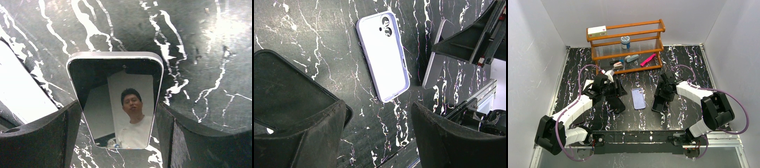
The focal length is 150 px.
| the phone case at (x=384, y=63) L/R | right |
| gripper advance to level with the phone case at (x=384, y=63) | 12.5 cm |
